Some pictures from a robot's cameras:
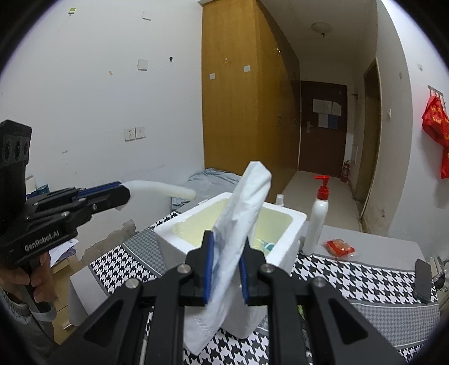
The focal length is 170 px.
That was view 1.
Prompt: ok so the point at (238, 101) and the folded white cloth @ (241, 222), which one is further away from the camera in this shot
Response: The point at (238, 101).

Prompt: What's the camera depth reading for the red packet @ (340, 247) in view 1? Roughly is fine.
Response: 0.4 meters.

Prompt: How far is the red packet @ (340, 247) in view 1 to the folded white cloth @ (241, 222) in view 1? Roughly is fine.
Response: 0.4 meters.

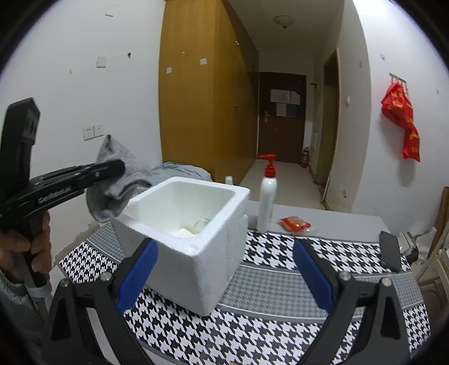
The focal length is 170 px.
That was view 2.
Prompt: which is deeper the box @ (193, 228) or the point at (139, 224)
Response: The box @ (193, 228).

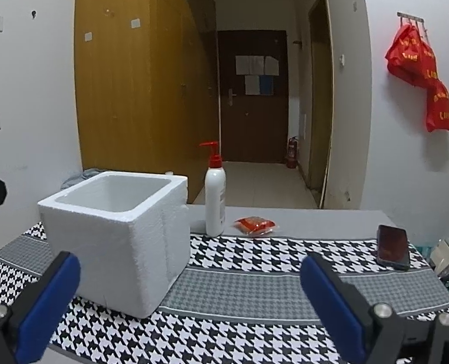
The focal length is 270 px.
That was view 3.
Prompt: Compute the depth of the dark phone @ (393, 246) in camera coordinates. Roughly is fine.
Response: 0.5 meters.

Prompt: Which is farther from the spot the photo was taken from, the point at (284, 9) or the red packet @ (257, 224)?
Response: The point at (284, 9).

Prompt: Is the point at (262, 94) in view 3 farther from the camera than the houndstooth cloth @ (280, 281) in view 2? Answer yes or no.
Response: Yes.

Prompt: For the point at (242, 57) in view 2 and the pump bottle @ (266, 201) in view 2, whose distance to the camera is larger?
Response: The point at (242, 57) in view 2.

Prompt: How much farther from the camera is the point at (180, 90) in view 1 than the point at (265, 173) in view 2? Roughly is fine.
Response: 0.9 meters.

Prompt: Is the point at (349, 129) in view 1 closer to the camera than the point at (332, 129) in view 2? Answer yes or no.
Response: No.

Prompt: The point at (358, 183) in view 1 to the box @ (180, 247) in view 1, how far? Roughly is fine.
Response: 2.9 meters.

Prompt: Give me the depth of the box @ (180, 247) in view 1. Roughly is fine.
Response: 0.2 meters.

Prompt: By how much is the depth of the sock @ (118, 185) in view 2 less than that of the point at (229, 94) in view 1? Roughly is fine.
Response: 1.2 meters.

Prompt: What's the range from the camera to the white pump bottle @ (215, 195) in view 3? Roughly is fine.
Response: 0.5 meters.

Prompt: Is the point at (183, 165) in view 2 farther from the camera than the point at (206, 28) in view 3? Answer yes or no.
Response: No.

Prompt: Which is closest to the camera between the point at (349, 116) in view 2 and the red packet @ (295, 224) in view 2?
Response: The red packet @ (295, 224) in view 2.

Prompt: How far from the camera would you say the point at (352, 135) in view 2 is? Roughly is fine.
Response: 1.2 meters.

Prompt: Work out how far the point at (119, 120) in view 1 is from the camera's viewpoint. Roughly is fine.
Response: 0.9 meters.

